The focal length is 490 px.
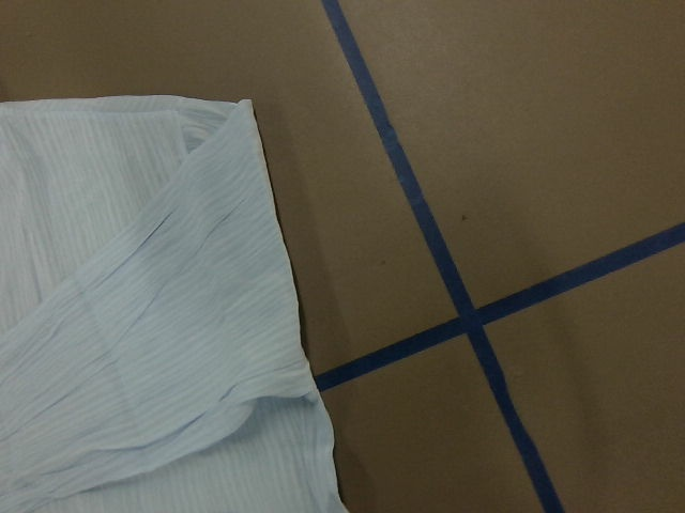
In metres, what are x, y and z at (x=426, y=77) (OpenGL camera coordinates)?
(0.052, 0.111, -0.310)

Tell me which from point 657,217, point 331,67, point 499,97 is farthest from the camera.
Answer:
point 331,67

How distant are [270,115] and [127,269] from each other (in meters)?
0.140

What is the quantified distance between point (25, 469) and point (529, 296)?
342 mm

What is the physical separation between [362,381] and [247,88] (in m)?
0.206

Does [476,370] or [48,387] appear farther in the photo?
[48,387]

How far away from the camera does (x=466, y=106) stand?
0.303 metres

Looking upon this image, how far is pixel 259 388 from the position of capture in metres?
0.276

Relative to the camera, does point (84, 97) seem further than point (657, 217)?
Yes

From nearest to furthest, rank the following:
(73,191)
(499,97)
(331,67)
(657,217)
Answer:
(657,217)
(499,97)
(331,67)
(73,191)

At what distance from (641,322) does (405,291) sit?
0.425ft

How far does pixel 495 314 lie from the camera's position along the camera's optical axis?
0.936 feet

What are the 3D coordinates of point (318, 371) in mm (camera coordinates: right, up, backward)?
(-15, -71, -300)

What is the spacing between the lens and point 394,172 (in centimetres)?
30.6

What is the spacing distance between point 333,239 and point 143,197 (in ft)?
0.446

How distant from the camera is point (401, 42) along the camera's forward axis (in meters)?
0.316

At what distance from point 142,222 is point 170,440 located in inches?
5.62

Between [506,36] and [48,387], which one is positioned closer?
[506,36]

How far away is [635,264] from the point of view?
27.4 cm

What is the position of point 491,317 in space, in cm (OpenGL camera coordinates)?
(8.5, -3.6, -28.5)

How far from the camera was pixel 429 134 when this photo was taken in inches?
12.01

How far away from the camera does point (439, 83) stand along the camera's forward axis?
30.8 centimetres

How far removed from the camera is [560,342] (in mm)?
277
